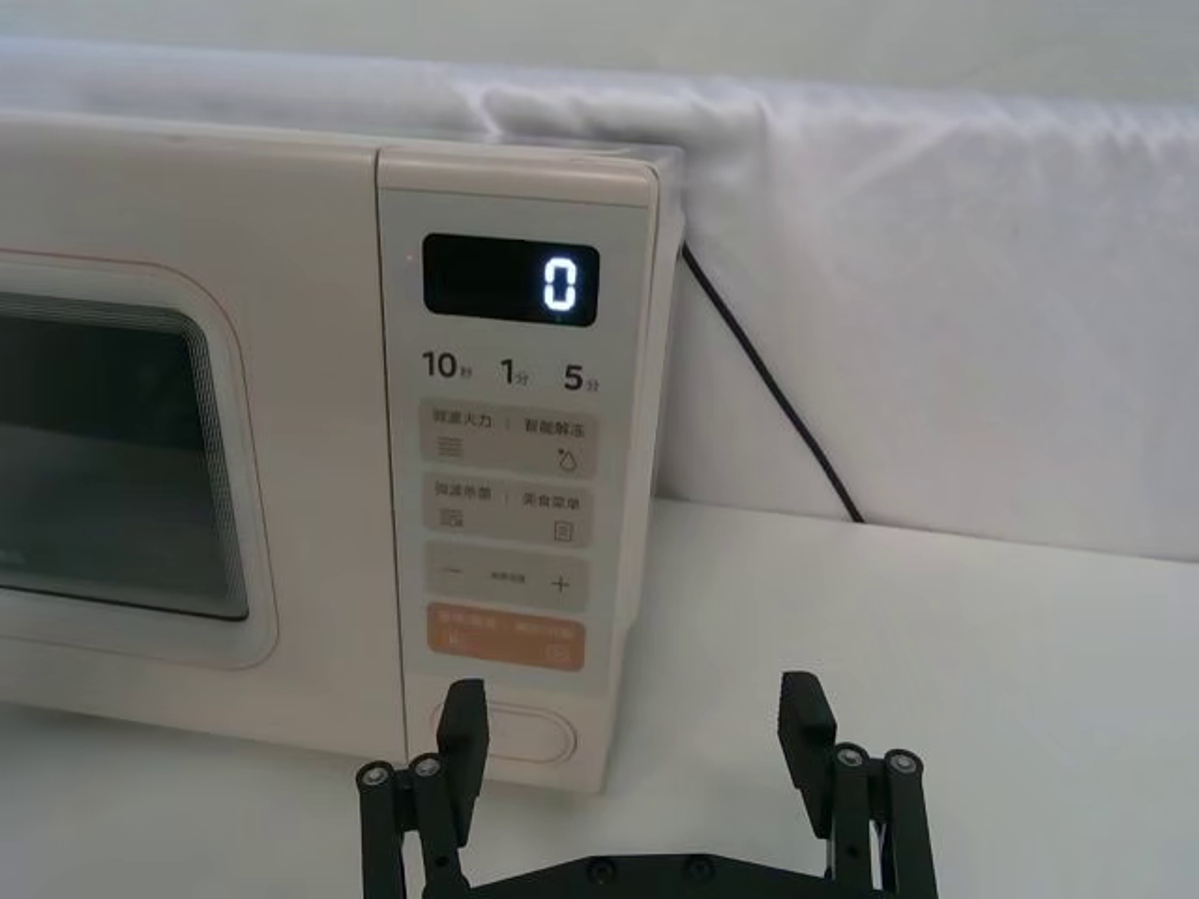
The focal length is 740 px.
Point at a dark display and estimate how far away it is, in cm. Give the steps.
Position in the image: (476, 276)
Edge pixels: (423, 272), (597, 287)
Apparent size = sqrt((597 - 423)^2 + (287 - 272)^2) = 175 px
Actual size: about 5.3 cm
Depth = focal length * actual size / apparent size = 740 * 5.3 / 175 = 22.4 cm
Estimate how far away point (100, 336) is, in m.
0.25
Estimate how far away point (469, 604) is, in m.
0.27
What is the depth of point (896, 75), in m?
0.54
